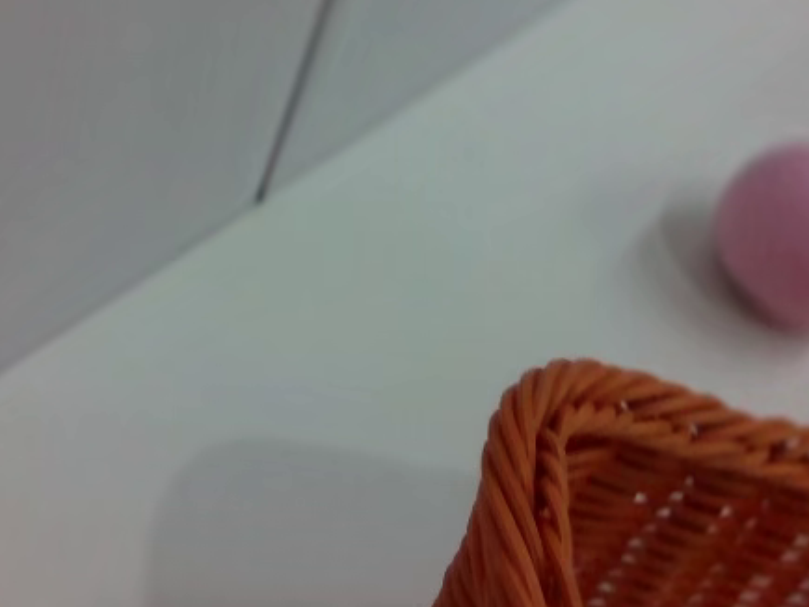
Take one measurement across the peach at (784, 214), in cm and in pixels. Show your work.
True size: about 7.0 cm
Endpoints: (784, 146), (784, 332)
Apparent size = 332 - 146 = 186 px
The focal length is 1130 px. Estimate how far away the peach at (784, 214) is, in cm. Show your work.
Distance = focal length * true size / apparent size = 1130 * 7.0 / 186 = 42.5 cm
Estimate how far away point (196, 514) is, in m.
0.330
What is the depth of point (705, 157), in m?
0.482
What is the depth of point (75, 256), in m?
0.324
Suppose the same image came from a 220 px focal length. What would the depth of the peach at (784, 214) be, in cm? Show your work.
Distance = focal length * true size / apparent size = 220 * 7.0 / 186 = 8.3 cm
